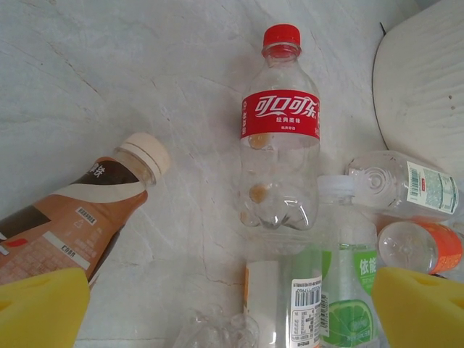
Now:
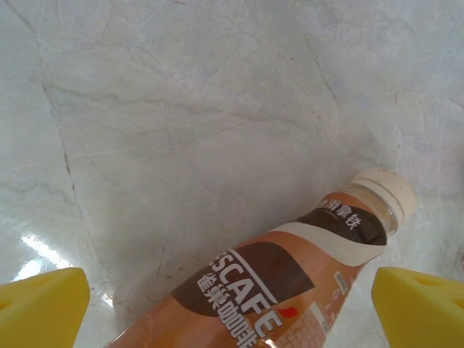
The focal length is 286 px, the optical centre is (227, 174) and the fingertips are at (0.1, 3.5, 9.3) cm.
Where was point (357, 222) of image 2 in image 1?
[102, 170]
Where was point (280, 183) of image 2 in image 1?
[63, 170]
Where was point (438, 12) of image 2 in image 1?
[169, 13]
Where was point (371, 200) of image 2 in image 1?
[126, 157]
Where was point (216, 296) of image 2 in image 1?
out of view
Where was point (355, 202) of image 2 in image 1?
[108, 159]
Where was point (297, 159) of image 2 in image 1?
[75, 147]
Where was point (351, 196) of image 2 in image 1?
[110, 157]
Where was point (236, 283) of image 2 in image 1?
out of view
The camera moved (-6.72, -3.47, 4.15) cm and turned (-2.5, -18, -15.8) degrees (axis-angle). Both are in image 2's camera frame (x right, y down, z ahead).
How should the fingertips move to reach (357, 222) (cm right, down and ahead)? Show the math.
In image 1: (102, 170)
Lens distortion: small
Corrected for the turn = (102, 170) rotated by (2.5, 18, 15.8) degrees = (205, 139)
Parallax in x = 205 - 357 = -152 px
Pixels from centre = 205 - 227 = -22 px
Depth = (focal length · move right - pixels from centre · move ahead) / parallax = (286 · (-6.72) - (-22) · 4.15) / (-152) = (-1921.92 - (-91.3)) / (-152) = -1830.62 / (-152) = 12.0 cm
Right of the camera = (x - centre x) · depth / focal length = (357 - 227) · 12.0 / 286 = 5.5 cm
Down from the camera = (y - centre y) · depth / focal length = (222 - 174) · 12.0 / 286 = 2.0 cm
Offset = (right, down, depth) - fingertips = (5.5, 2.0, 12.0) - (0.1, 3.5, 9.3) = (5.4, -1.5, 2.7) cm
Is that point where the fingertips would close? no
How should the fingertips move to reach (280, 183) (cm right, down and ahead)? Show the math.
In image 1: (63, 170)
Lens distortion: small
Corrected for the turn = (63, 170) rotated by (2.5, 18, 15.8) degrees = (174, 130)
Parallax in x = 174 - 280 = -106 px
Pixels from centre = 174 - 227 = -53 px
Depth = (focal length · move right - pixels from centre · move ahead) / parallax = (286 · (-6.72) - (-53) · 4.15) / (-106) = (-1921.92 - (-219.95)) / (-106) = -1701.97 / (-106) = 16.1 cm
Right of the camera = (x - centre x) · depth / focal length = (280 - 227) · 16.1 / 286 = 3.0 cm
Down from the camera = (y - centre y) · depth / focal length = (183 - 174) · 16.1 / 286 = 0.5 cm
Offset = (right, down, depth) - fingertips = (3.0, 0.5, 16.1) - (0.1, 3.5, 9.3) = (2.9, -3.0, 6.8) cm
Is that point where the fingertips would close? no
